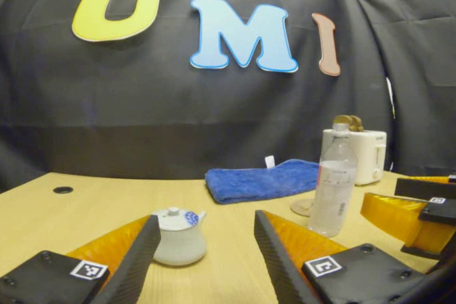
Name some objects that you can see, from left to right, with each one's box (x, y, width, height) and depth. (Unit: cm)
- white ceramic teapot: [153, 207, 53, 59]; 21.9 cm
- blue towel: [205, 159, 114, 45]; 54.2 cm
- clear plastic bottle: [308, 123, 49, 115]; 24.7 cm
- brown letter I: [312, 13, 29, 63]; 69.0 cm
- white toaster: [321, 129, 65, 56]; 43.4 cm

